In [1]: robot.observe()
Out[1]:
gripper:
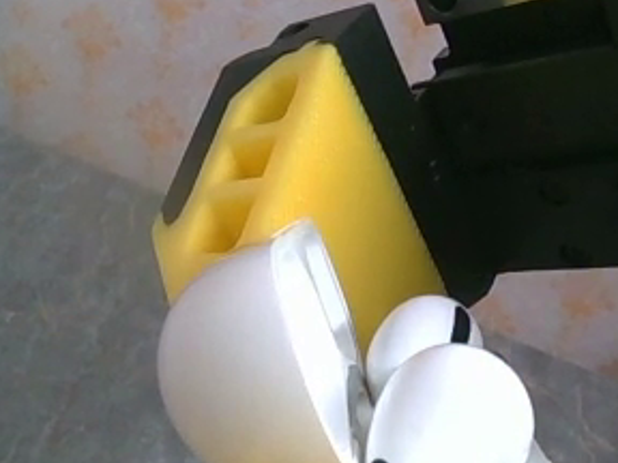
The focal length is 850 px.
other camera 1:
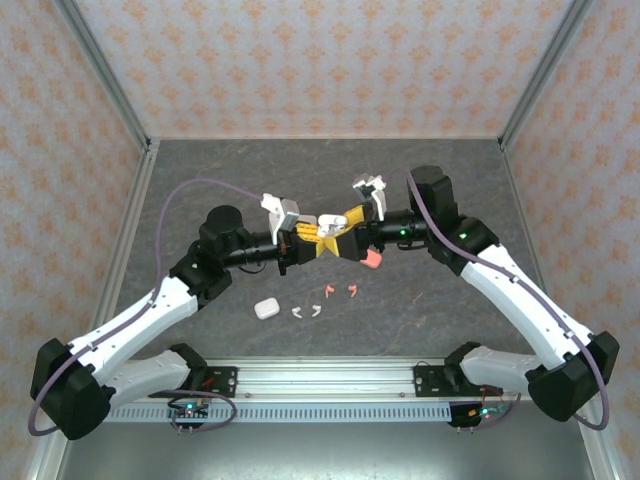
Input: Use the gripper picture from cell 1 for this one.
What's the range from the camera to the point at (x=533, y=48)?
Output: 155 millimetres.
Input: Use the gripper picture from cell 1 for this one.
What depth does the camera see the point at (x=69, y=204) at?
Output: 730 millimetres.
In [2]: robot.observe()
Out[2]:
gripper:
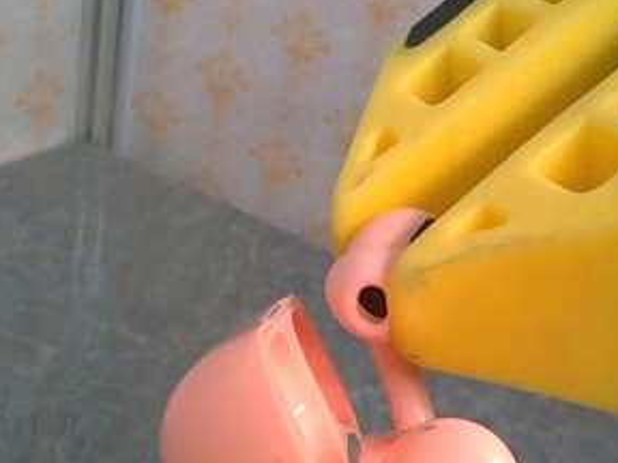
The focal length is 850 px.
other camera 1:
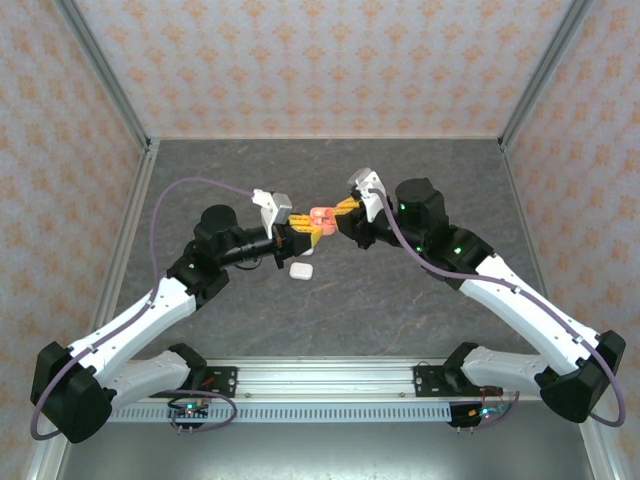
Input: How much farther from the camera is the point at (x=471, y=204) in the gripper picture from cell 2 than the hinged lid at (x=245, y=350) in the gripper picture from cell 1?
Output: 35 millimetres.
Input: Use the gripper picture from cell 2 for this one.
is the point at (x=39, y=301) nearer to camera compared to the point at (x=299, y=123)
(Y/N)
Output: Y.
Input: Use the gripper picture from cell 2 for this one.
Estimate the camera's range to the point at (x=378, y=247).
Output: 108 millimetres.
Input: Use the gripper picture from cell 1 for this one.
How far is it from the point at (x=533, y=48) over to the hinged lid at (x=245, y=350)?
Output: 109 millimetres.
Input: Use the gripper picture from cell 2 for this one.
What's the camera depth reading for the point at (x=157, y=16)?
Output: 853 millimetres.
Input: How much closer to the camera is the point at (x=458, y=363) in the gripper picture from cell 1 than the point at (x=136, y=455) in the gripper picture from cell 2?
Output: 439 millimetres.
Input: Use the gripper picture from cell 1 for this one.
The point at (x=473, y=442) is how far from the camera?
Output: 71 millimetres.
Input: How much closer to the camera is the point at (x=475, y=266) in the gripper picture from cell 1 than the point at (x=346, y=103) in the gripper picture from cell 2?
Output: 615 millimetres.
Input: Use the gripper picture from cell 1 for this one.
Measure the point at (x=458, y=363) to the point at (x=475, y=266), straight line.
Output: 99 millimetres.
